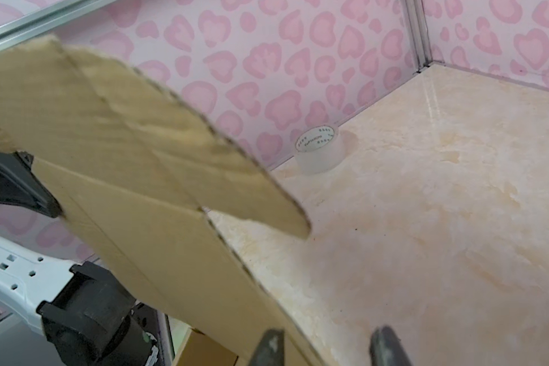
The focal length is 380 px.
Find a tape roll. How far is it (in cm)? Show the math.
Location: (319, 145)
Opposite edges: (295, 157), (342, 141)
Size in the image = √((342 − 295)² + (157 − 141)²) = 50 px
Physical size ≈ 9.1 cm
Depth = focal length × physical size / size in the image = 380 × 9.1 / 50 = 69.2 cm
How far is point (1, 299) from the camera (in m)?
0.409
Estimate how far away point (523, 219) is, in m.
0.480
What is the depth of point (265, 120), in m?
0.836
